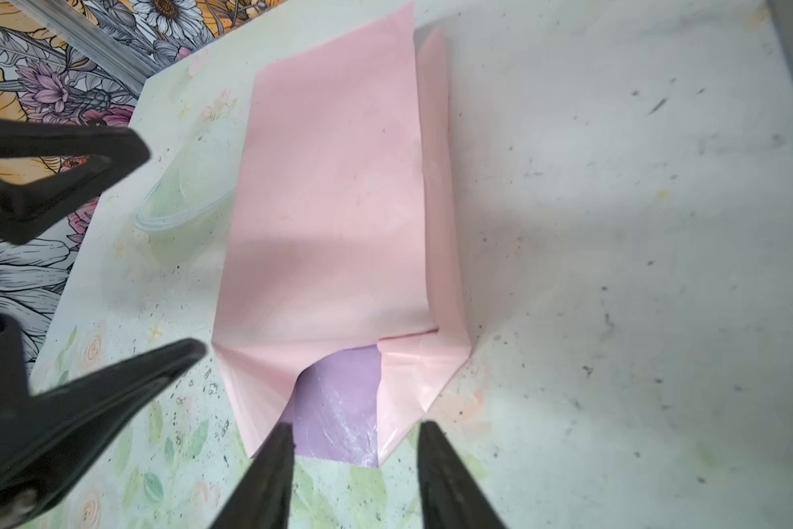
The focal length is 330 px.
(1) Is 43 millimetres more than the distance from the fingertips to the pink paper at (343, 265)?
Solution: Nope
